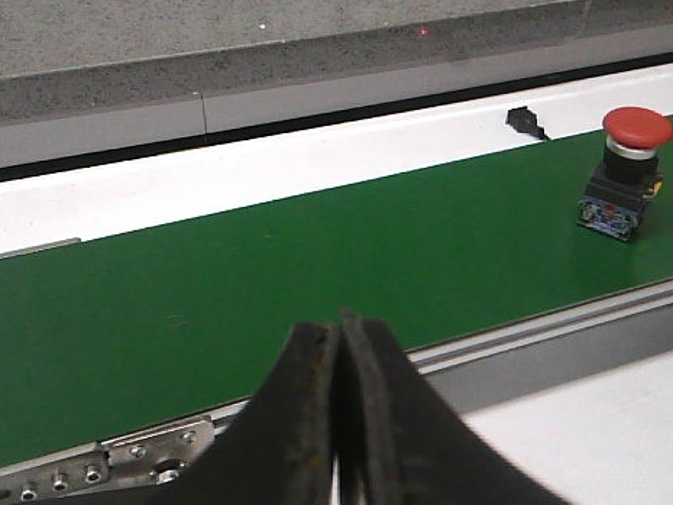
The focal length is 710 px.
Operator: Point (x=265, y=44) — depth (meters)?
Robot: 0.594 meters.
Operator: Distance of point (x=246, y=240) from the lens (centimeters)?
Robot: 45.2 centimeters.
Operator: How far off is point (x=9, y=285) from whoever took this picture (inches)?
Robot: 16.7 inches.
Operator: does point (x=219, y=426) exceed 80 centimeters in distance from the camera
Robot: No.
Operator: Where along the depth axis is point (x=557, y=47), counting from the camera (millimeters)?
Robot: 700 millimeters.
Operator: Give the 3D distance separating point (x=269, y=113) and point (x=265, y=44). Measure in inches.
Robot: 3.0 inches.
